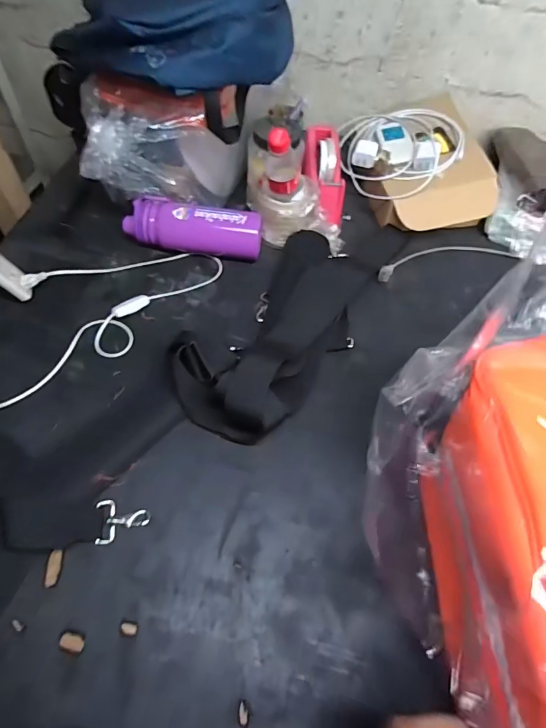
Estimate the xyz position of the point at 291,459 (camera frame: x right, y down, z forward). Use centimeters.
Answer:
(2.4, 12.9, 54.9)

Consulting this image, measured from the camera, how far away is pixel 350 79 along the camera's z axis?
0.915 meters

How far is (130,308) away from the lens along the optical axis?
651 mm

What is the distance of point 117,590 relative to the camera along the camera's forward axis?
17.82 inches

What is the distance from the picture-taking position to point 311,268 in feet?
2.328

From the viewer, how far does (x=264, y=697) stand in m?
0.416

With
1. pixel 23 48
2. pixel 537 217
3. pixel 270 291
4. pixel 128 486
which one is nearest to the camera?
pixel 128 486

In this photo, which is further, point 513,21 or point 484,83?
point 484,83

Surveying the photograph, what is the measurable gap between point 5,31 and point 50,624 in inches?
50.67

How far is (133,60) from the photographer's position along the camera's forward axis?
0.535 meters

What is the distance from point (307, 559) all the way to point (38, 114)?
1343mm

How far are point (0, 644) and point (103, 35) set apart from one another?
714 millimetres

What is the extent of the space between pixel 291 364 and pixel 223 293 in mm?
192

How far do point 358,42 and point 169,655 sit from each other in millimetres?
1116

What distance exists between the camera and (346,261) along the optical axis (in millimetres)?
735

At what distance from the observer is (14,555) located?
0.460m

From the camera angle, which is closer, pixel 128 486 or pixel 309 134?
pixel 128 486

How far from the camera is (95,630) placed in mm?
432

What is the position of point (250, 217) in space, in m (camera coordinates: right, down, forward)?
(-0.038, -0.247, 0.687)

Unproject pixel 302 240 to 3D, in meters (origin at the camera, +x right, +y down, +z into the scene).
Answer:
(0.053, -0.220, 0.728)

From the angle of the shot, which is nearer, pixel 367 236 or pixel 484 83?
pixel 367 236

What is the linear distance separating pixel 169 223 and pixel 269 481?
1.476 feet

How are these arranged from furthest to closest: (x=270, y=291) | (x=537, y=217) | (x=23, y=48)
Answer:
(x=23, y=48)
(x=537, y=217)
(x=270, y=291)
